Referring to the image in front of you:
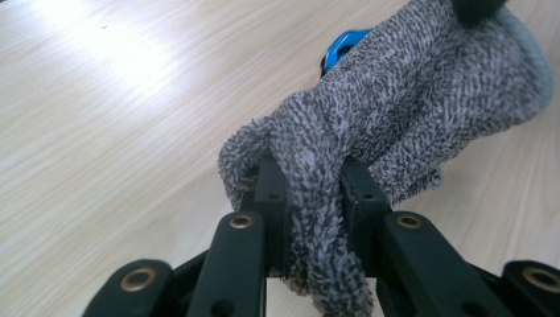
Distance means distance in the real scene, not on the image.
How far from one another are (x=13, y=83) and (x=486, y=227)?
1.230ft

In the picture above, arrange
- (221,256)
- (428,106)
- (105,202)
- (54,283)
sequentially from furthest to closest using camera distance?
1. (105,202)
2. (54,283)
3. (428,106)
4. (221,256)

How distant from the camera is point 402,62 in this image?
0.313 feet

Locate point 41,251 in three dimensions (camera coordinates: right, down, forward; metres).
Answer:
(-0.140, 0.054, 0.167)

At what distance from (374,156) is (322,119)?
0.02 meters

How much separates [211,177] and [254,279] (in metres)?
0.15

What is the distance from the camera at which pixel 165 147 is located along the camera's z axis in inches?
8.16

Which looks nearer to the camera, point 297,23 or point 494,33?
point 494,33

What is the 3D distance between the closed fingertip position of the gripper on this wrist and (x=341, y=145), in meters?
0.03

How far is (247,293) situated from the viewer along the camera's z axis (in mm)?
50

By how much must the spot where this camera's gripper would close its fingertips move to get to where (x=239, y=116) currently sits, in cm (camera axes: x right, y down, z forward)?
(-4.1, -4.0, 10.9)

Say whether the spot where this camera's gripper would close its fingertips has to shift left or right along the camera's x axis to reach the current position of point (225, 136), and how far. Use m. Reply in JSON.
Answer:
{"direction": "left", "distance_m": 0.050}

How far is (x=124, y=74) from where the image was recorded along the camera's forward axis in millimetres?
249

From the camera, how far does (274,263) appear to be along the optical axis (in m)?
0.08

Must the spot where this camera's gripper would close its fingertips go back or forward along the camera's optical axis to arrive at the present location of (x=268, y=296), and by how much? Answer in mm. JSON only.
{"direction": "forward", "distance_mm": 40}

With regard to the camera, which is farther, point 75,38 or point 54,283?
point 75,38

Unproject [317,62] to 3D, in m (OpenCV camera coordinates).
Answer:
(0.033, -0.086, 0.258)

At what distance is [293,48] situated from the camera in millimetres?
270

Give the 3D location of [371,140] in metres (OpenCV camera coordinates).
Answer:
(0.029, -0.006, 0.092)

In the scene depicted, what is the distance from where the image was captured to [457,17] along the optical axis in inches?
3.78

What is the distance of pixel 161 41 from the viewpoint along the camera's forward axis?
0.28m

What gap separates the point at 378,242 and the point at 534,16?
0.37 metres

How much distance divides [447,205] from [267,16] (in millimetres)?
245

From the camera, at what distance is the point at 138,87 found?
24.0 centimetres

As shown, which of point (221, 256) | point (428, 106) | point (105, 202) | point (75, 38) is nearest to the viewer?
point (221, 256)

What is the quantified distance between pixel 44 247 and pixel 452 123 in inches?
8.62

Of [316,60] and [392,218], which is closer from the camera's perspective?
[392,218]
